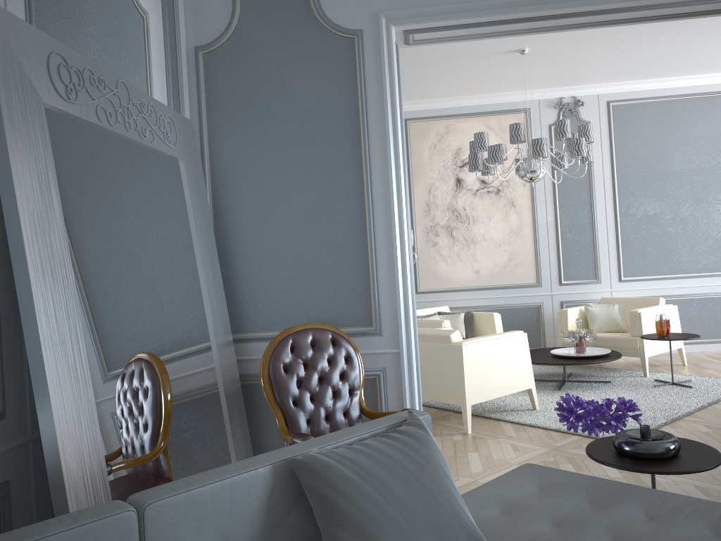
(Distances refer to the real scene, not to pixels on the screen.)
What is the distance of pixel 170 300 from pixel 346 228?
3.06 feet

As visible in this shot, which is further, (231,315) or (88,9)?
(231,315)

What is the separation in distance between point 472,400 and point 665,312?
255 centimetres

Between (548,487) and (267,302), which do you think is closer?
(548,487)

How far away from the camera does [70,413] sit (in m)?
1.58

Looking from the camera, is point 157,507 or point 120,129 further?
point 120,129

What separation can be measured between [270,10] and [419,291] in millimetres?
3989

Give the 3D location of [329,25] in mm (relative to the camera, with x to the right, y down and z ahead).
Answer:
(-148, -1107, 2947)

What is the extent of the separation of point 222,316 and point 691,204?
5.28 m

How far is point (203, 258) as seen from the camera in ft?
8.99

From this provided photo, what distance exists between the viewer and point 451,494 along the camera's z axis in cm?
141

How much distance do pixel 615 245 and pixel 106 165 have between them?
5.48m

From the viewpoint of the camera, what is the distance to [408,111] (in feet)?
21.5

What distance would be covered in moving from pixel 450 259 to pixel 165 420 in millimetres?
4696

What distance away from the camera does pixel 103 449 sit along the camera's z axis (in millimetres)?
1706

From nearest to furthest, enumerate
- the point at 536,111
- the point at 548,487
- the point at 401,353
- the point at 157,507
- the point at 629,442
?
1. the point at 157,507
2. the point at 548,487
3. the point at 629,442
4. the point at 401,353
5. the point at 536,111

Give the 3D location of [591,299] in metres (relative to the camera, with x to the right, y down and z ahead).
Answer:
(2.35, 0.40, 6.35)

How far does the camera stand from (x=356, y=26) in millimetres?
2947

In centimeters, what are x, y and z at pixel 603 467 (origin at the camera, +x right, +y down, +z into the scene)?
(120, 103, 309)

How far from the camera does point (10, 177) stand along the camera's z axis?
1521 millimetres

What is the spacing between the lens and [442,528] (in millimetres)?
1344

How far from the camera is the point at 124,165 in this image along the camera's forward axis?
2.17 meters

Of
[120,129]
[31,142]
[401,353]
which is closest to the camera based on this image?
[31,142]
